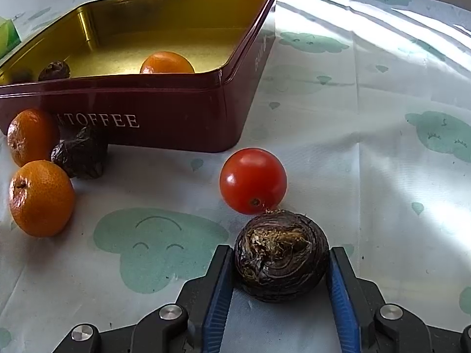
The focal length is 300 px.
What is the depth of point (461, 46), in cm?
29.4
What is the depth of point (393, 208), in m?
0.147
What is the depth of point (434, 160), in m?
0.169
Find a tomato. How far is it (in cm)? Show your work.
Position in the image: (252, 178)
Endpoints: (219, 181), (286, 181)
Size in pixels = 286 - 219 = 67 px
True size ≈ 3.0 cm
Distance from the camera = focal length · true size / size in pixels = 300 · 3.0 / 67 = 13.4 cm
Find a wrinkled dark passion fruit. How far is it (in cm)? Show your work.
Position in the image: (282, 253)
Endpoints: (234, 255), (328, 255)
Size in pixels = 328 - 234 = 94 px
True size ≈ 3.6 cm
Distance from the camera = focal length · true size / size in pixels = 300 · 3.6 / 94 = 11.5 cm
